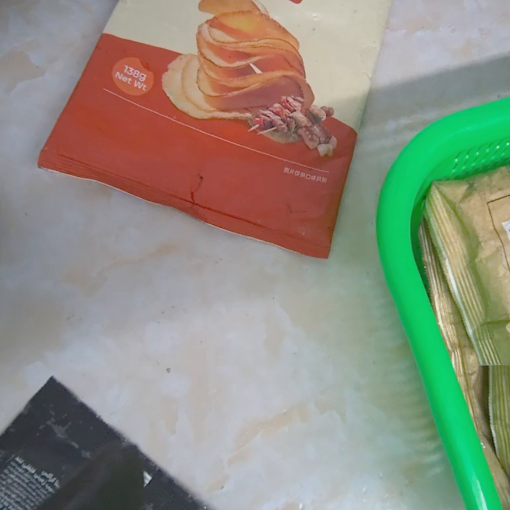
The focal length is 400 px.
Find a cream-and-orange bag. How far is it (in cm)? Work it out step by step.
Position in the image: (215, 108)
Edge pixels: (120, 1), (368, 85)
Size in pixels = sqrt((368 - 120)^2 + (85 - 1)^2) = 262 px
Actual size: about 18.7 cm
Distance from the camera = focal length * actual size / size in pixels = 400 * 18.7 / 262 = 28.5 cm
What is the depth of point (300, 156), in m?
0.282
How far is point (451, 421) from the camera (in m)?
0.176
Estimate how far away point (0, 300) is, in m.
0.245
